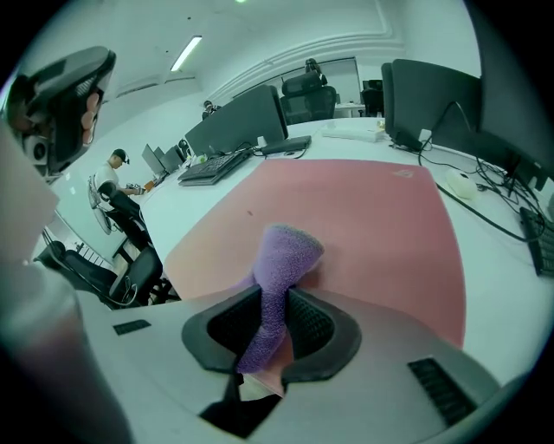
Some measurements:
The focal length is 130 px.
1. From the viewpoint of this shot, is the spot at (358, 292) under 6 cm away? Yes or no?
no
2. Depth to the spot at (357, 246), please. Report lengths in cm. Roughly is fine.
14 cm
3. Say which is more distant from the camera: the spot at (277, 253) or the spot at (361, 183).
the spot at (361, 183)
